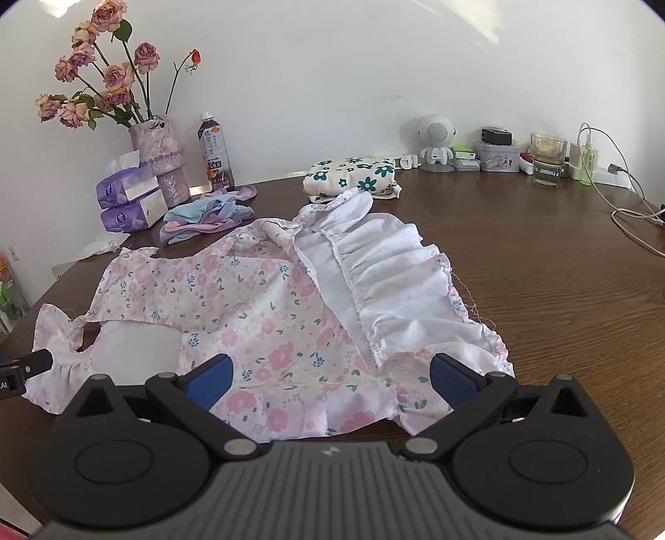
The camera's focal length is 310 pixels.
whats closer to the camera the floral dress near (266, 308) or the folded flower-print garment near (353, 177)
the floral dress

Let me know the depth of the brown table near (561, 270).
roughly 28.9 cm

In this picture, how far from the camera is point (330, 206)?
roughly 43.7 cm

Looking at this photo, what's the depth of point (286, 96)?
roughly 63.9 cm

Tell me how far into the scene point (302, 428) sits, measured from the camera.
roughly 16.7 cm

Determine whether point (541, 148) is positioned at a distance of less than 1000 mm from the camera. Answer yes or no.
yes

